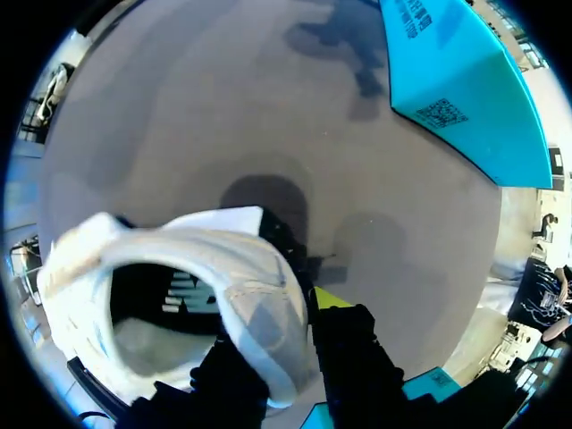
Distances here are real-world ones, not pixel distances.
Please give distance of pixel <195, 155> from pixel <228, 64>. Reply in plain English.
Around 9.7 cm, point to point.
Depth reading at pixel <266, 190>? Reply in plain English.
Depth: 14.5 cm.
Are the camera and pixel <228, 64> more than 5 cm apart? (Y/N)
Y
